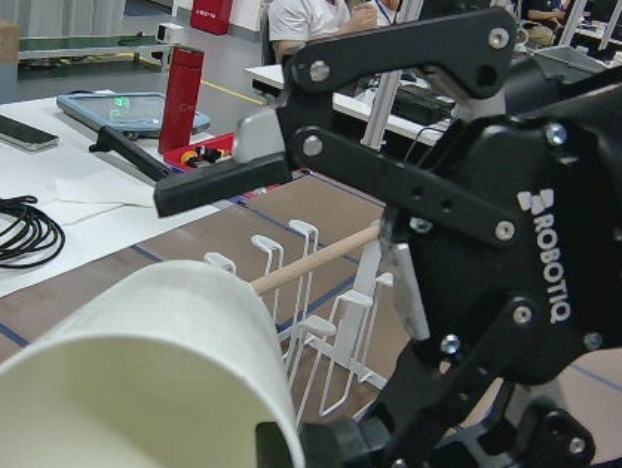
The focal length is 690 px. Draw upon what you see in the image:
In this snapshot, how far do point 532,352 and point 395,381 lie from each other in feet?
0.132

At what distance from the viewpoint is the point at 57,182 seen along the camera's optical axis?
1162 millimetres

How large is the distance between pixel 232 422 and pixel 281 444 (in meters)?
0.066

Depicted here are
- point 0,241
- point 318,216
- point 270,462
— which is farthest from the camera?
point 318,216

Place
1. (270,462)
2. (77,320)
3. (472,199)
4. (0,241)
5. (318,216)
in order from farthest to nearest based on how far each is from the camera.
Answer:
(318,216) → (0,241) → (472,199) → (77,320) → (270,462)

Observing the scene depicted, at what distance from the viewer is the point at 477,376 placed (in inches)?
7.63

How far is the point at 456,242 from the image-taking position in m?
0.191

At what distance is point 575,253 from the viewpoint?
0.632 feet

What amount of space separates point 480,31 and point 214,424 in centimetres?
13.6

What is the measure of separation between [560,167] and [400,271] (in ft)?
0.166

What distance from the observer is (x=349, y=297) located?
28.03 inches

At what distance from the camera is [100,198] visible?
3.777ft

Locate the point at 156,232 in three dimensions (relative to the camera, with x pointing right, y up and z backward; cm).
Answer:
(-24.9, 0.2, -109.4)

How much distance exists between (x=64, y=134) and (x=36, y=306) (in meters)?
0.732

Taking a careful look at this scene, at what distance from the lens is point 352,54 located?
0.177 m

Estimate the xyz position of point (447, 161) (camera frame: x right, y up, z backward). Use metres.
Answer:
(0.037, 0.020, -0.191)

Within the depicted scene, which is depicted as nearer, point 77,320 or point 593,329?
point 77,320

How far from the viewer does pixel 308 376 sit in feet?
2.405

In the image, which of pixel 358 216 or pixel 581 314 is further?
pixel 358 216

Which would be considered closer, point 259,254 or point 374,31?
point 374,31

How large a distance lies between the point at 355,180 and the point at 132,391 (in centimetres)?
9.6

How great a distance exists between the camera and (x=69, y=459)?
18.8 centimetres

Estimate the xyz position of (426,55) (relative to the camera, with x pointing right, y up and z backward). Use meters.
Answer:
(0.030, 0.047, -0.181)
